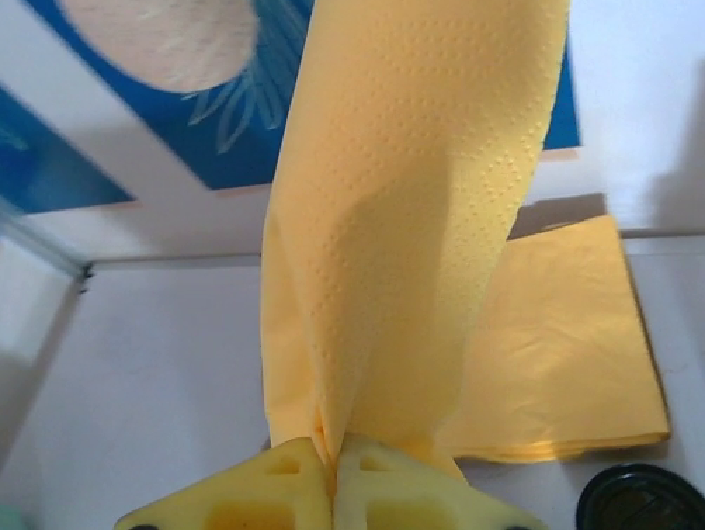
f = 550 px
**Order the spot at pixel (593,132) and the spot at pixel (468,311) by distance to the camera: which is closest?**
The spot at pixel (468,311)

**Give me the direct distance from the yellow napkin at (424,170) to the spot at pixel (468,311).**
About 0.03 m

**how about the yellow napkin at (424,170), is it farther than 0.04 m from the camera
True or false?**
True

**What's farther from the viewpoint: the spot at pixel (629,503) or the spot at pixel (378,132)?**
The spot at pixel (629,503)

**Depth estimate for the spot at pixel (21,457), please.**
About 0.75 m

